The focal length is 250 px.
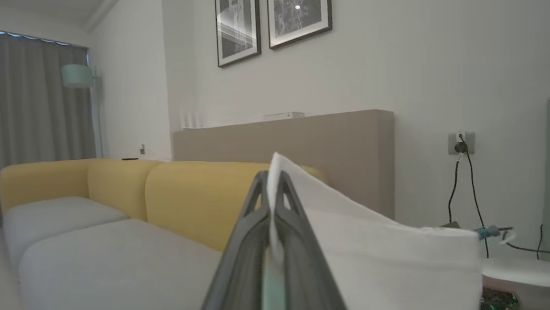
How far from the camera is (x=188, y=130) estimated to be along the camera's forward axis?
1.681 meters

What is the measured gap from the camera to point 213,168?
116.0cm

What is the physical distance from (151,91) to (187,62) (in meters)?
0.377

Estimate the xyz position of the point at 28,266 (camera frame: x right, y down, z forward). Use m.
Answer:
(-0.993, 0.449, 0.905)

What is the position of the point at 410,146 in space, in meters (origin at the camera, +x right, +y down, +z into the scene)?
(0.601, -0.038, 1.089)

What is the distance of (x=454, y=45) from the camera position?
37.98 inches

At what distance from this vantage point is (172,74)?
1.821 meters

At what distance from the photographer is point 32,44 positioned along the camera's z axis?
247.4 cm

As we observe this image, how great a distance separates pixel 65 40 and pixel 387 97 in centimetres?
347.3

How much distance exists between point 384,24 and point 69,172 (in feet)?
8.594

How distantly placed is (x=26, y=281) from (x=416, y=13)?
6.243 ft

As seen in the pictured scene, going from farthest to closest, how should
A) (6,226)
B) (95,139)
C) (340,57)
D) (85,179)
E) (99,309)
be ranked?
(95,139)
(85,179)
(6,226)
(340,57)
(99,309)

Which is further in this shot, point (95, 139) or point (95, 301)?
point (95, 139)

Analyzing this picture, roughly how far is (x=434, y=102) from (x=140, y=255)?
4.332ft

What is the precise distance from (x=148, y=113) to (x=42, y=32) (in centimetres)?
185.8

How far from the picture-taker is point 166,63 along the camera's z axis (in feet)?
5.841

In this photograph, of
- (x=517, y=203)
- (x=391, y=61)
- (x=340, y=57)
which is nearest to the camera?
(x=517, y=203)

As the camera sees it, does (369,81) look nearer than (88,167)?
Yes

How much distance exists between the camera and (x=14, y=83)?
236.0 centimetres

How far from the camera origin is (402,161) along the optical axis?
1.114 m

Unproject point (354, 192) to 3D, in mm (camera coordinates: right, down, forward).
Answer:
(318, 151, 985)

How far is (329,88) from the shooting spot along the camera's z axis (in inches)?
51.26

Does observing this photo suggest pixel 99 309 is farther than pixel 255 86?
No
